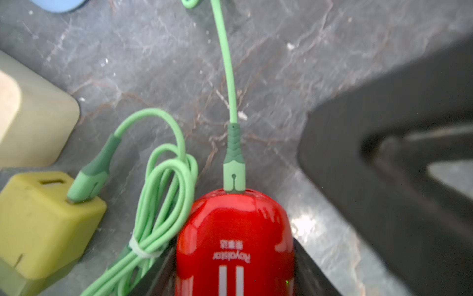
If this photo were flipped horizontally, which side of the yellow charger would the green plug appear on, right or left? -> Left
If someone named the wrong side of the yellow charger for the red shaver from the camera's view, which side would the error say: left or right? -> Left
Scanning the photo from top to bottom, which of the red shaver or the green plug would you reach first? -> The green plug
